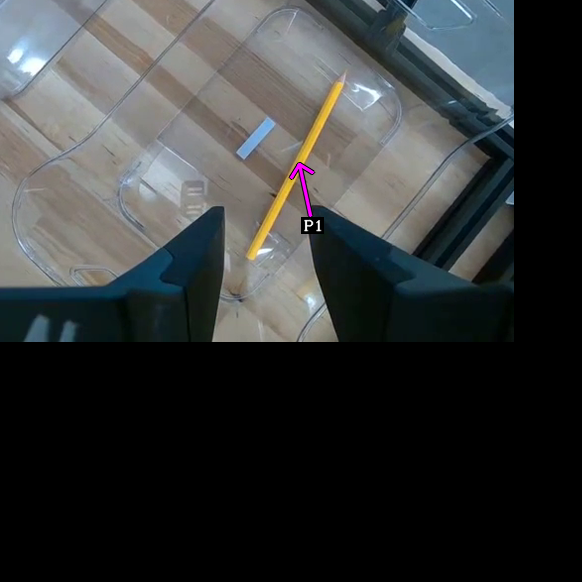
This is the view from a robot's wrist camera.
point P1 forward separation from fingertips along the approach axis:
15.8 cm
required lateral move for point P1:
right
